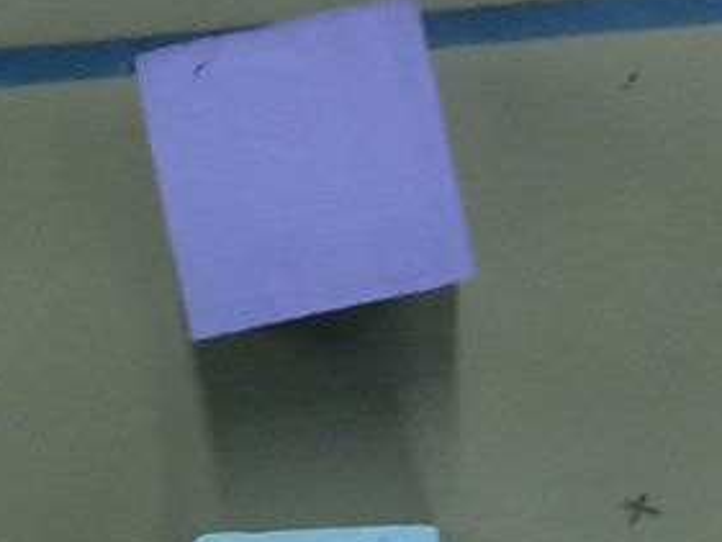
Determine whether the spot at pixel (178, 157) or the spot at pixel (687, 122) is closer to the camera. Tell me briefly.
Closer: the spot at pixel (178, 157)
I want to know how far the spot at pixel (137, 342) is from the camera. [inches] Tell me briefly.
It's 11.9 inches away.
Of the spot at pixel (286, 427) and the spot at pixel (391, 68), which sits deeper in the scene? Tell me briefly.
The more distant is the spot at pixel (286, 427).
